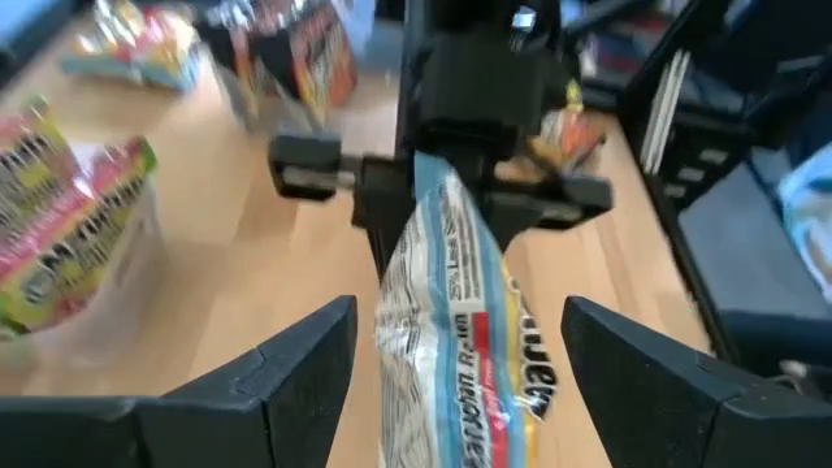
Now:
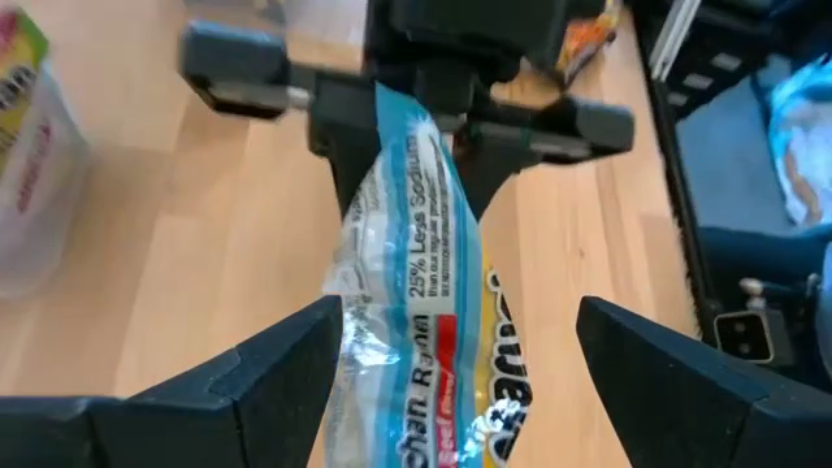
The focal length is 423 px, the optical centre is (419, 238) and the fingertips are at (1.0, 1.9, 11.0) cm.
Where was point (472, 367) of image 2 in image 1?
[505, 354]
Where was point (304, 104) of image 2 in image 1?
[352, 184]
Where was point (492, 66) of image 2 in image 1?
[495, 148]
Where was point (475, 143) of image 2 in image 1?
[488, 207]
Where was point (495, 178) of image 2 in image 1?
[508, 232]
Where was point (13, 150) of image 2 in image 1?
[119, 239]
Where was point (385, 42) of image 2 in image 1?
[414, 133]
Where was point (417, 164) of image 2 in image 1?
[448, 204]
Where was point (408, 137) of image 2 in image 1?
[440, 185]
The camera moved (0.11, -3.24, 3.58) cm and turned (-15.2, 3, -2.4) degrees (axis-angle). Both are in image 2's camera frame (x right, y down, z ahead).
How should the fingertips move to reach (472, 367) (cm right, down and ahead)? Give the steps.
In image 1: (505, 354)
Lens distortion: small
Without the rotation = (505, 354) rotated by (15.2, -3, 2.4) degrees = (477, 241)
Disparity in y = 241 - 367 = -126 px
Pixels from centre = 241 - 238 = 3 px
Depth = (focal length * move down - pixels from centre * move ahead) / disparity = (423 * (-3.24) - 3 * 3.58) / (-126) = (-1370.52 - 10.74) / (-126) = -1381.26 / (-126) = 11.0 cm
Right of the camera = (x - centre x) * depth / focal length = (472 - 419) * 11.0 / 423 = 1.4 cm
Down from the camera = (y - centre y) * depth / focal length = (367 - 238) * 11.0 / 423 = 3.4 cm
Offset = (right, down, depth) - fingertips = (1.4, 3.4, 11.0) - (1.0, 1.9, 11.0) = (0.4, 1.5, 0.0) cm
Between the fingers? maybe
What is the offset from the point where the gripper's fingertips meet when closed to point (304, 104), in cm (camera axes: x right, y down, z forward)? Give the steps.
In image 1: (352, 184)
Lens distortion: small
Without the rotation = (352, 184) rotated by (15.2, -3, 2.4) degrees = (328, 58)
Disparity in y = 58 - 104 = -46 px
Pixels from centre = 58 - 238 = -180 px
Depth = (focal length * move down - pixels from centre * move ahead) / disparity = (423 * (-3.24) - (-180) * 3.58) / (-46) = (-1370.52 - (-644.4)) / (-46) = -726.12 / (-46) = 15.8 cm
Right of the camera = (x - centre x) * depth / focal length = (304 - 419) * 15.8 / 423 = -4.3 cm
Down from the camera = (y - centre y) * depth / focal length = (104 - 238) * 15.8 / 423 = -5.0 cm
Offset = (right, down, depth) - fingertips = (-4.3, -5.0, 15.8) - (1.0, 1.9, 11.0) = (-5.3, -6.9, 4.8) cm
Between the fingers? no
